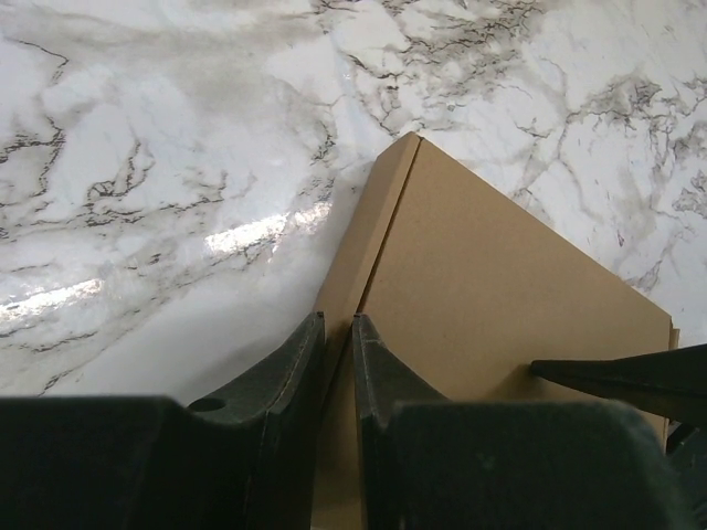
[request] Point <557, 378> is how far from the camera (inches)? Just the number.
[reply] 6.8
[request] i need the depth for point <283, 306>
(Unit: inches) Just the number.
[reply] 6.9
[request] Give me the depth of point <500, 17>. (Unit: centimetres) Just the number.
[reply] 26.4
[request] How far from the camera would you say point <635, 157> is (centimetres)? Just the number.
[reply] 31.4
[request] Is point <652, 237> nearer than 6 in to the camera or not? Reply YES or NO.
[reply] NO
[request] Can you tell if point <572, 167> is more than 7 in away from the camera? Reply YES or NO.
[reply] YES
